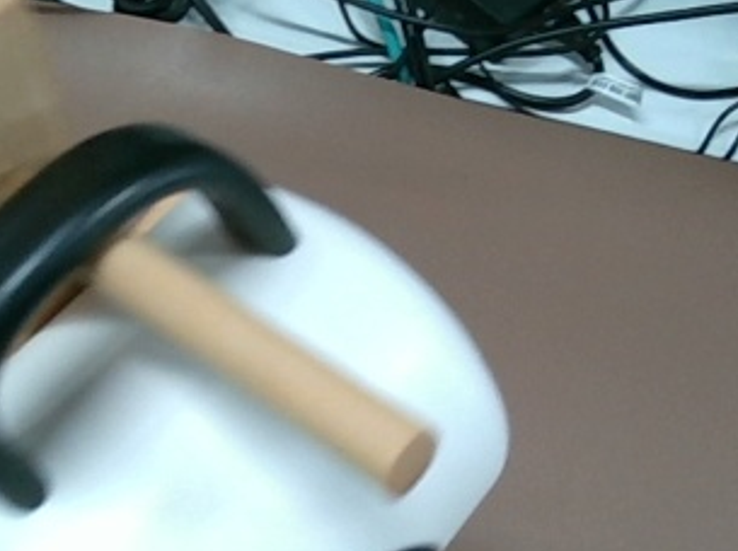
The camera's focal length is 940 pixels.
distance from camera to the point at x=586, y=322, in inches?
Around 19.3 in

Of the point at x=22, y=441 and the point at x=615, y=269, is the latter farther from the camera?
Yes

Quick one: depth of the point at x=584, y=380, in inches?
Around 18.7 in

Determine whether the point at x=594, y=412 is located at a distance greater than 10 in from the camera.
Yes

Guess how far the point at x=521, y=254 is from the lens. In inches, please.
Around 19.7 in

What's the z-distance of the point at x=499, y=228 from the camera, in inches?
Around 19.9 in

